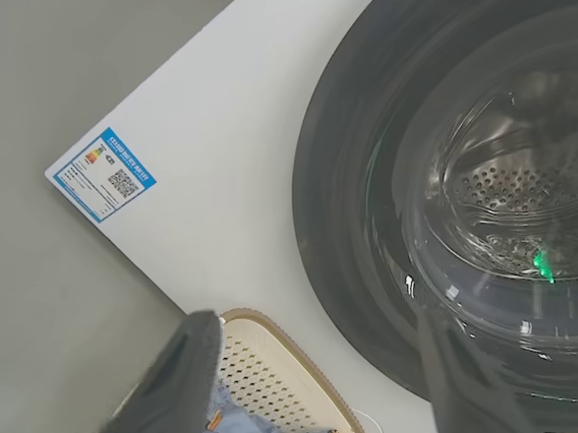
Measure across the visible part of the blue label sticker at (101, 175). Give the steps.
True size ≈ 6.6 cm
Endpoints: (80, 151), (126, 203)
Apparent size = √((126 - 80)² + (203 - 151)²) = 69 px
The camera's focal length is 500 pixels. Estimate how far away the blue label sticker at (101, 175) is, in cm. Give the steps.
Depth = focal length · true size / apparent size = 500 · 6.6 / 69 = 47.8 cm
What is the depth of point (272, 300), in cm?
56.0
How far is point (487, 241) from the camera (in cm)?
53.5
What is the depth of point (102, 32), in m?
0.717
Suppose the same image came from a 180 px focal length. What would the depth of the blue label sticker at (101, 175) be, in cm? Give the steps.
Depth = focal length · true size / apparent size = 180 · 6.6 / 69 = 17.2 cm
